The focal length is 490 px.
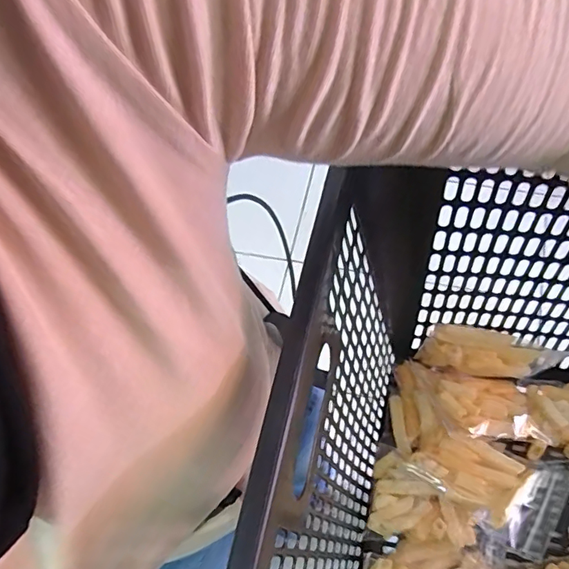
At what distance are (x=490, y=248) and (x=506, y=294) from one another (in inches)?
2.71

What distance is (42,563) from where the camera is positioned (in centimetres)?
22.8

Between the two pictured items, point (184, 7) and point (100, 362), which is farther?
point (100, 362)

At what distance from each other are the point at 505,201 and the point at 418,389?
0.741 feet

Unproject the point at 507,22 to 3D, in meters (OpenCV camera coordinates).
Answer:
(0.079, -0.091, 0.176)

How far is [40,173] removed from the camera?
0.542 ft

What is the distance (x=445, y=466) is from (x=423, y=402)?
0.081m

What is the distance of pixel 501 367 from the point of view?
0.479 metres

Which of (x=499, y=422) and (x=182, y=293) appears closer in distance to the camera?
(x=182, y=293)

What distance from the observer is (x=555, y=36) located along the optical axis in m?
0.182

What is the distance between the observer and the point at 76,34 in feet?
0.476

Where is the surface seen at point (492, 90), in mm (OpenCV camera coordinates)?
(81, -74, 191)

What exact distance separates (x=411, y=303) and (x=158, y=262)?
33.7 cm

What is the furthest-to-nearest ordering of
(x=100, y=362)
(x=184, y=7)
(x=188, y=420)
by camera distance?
1. (x=188, y=420)
2. (x=100, y=362)
3. (x=184, y=7)

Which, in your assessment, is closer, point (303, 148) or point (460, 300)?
point (303, 148)

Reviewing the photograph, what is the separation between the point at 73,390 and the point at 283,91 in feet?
0.464

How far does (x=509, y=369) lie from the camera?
0.481 meters

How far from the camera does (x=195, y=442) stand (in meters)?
0.253

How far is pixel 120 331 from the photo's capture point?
205mm

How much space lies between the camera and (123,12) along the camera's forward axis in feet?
0.476

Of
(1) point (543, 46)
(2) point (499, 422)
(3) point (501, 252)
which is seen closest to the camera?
(1) point (543, 46)

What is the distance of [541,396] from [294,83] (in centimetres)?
45.6

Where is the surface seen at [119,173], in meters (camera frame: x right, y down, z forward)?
(-0.052, -0.034, 0.170)
